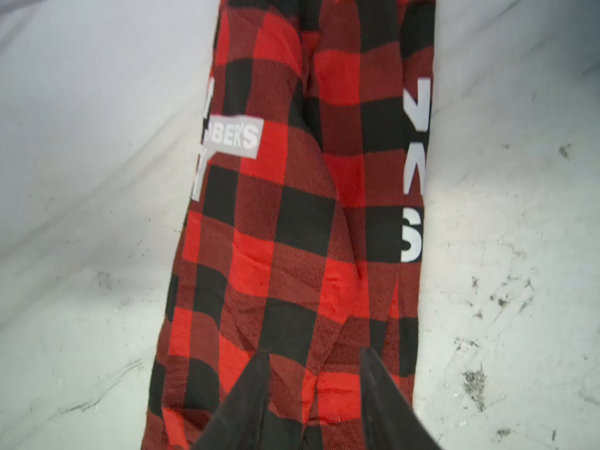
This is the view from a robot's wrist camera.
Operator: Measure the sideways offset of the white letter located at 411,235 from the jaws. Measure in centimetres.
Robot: Right by 7.6cm
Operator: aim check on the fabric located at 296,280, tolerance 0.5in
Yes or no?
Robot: No
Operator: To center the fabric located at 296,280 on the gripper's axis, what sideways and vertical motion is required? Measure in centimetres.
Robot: Left by 0.8cm and down by 2.8cm
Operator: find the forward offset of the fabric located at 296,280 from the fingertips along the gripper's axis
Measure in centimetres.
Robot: 7.8cm
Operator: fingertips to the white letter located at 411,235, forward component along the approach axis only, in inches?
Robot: 3.9in
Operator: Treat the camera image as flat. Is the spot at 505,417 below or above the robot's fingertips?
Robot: Below
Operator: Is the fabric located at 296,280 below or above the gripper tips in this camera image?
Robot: Above
